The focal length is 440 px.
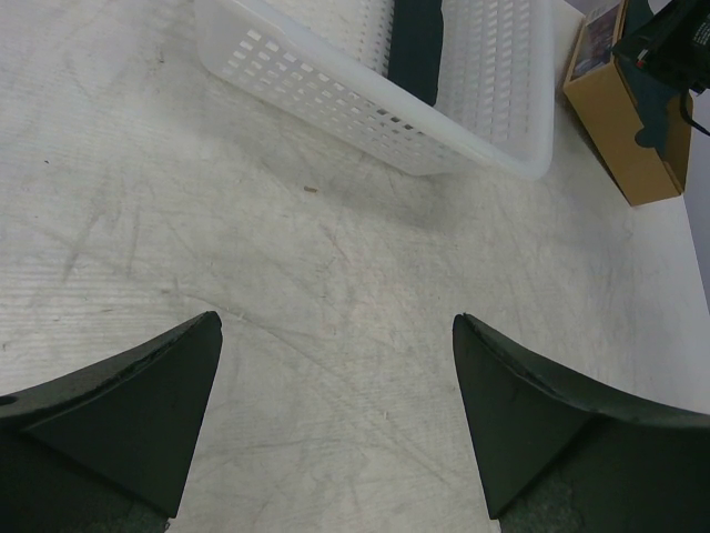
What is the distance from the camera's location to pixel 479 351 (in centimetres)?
12.1

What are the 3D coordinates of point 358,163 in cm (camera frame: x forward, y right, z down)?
(34.3, 0.5, -8.5)

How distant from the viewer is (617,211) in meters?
0.576

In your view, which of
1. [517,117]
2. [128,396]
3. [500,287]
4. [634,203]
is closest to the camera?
[128,396]

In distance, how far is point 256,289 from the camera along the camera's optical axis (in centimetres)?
27.7

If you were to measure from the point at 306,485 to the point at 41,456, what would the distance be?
0.760 feet

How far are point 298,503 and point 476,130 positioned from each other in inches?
11.69

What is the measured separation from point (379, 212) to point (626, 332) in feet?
1.247

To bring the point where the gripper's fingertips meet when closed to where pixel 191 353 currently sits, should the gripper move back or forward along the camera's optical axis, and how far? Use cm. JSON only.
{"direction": "back", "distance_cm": 2.6}

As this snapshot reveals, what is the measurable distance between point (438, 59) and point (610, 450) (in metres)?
0.394

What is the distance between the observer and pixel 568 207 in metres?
0.508

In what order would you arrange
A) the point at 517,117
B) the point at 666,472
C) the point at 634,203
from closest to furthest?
the point at 666,472, the point at 517,117, the point at 634,203

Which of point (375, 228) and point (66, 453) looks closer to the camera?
point (66, 453)

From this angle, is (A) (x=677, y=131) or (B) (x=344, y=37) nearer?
(B) (x=344, y=37)

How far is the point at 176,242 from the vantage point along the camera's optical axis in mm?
255

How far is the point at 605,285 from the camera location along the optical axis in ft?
1.704

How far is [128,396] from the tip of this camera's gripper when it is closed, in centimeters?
7.4

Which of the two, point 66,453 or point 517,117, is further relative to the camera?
point 517,117

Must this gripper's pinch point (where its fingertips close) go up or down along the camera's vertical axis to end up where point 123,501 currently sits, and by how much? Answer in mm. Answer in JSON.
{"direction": "down", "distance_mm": 30}

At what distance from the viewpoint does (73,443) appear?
72mm

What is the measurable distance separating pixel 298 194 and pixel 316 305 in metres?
0.079

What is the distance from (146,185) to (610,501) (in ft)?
0.850

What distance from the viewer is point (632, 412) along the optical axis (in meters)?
0.068

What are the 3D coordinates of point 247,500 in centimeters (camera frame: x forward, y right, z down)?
(24.9, -6.0, 13.1)

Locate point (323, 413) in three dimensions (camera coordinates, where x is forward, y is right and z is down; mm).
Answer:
(285, -19, 93)

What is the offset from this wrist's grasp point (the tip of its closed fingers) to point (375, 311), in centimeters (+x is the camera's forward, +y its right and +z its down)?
(17.5, 2.2, 1.2)

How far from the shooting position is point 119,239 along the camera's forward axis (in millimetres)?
238
